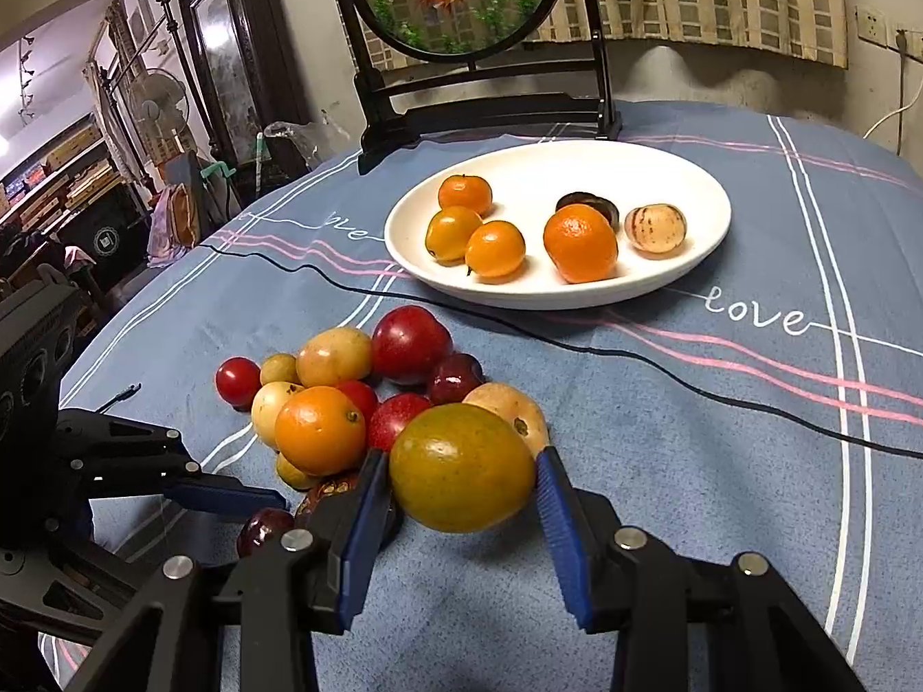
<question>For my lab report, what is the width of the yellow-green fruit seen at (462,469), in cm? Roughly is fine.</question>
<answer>4cm</answer>
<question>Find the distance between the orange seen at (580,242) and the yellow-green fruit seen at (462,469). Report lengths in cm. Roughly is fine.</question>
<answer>16cm</answer>
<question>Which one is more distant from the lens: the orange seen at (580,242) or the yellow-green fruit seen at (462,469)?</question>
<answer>the orange</answer>
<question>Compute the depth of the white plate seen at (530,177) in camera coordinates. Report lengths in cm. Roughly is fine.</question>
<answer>37cm</answer>
